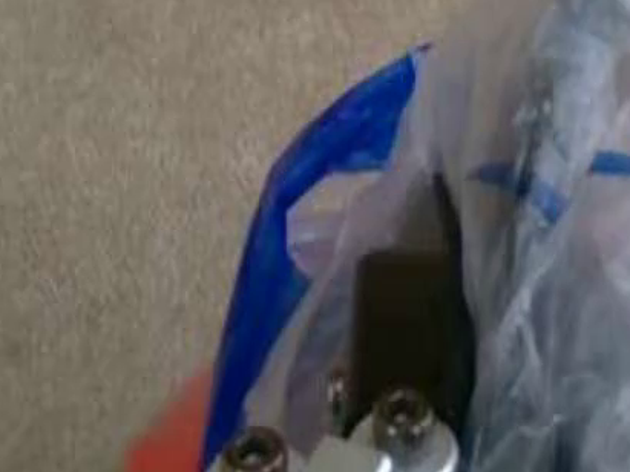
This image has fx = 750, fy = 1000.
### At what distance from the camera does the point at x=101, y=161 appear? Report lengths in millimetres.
459 millimetres, roughly.

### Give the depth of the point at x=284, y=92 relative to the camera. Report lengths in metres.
Estimated at 0.522 metres.

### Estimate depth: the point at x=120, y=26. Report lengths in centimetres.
I'd say 47.9 centimetres.

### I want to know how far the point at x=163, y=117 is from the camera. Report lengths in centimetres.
About 48.0 centimetres.

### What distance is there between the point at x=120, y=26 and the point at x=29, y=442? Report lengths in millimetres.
It's about 192 millimetres.

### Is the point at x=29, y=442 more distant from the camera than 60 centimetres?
No.

